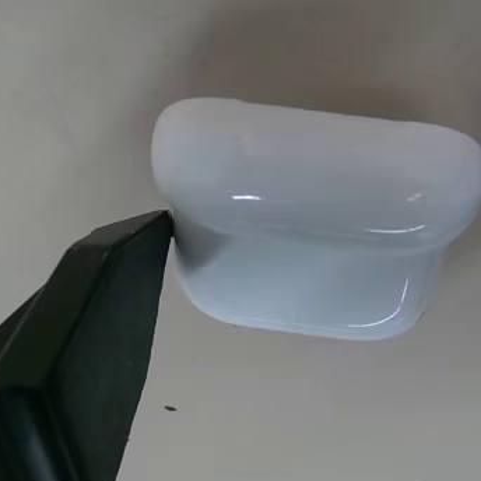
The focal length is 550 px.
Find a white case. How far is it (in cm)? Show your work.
Location: (318, 220)
Edges: (169, 204), (453, 240)
Apparent size = √((453 - 169)² + (240 - 204)²) = 286 px
Real size ≈ 4.6 cm
Distance from the camera = focal length × real size / apparent size = 550 × 4.6 / 286 = 8.8 cm
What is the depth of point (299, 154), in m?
0.081
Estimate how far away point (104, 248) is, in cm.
7.7
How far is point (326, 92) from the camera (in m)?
0.096
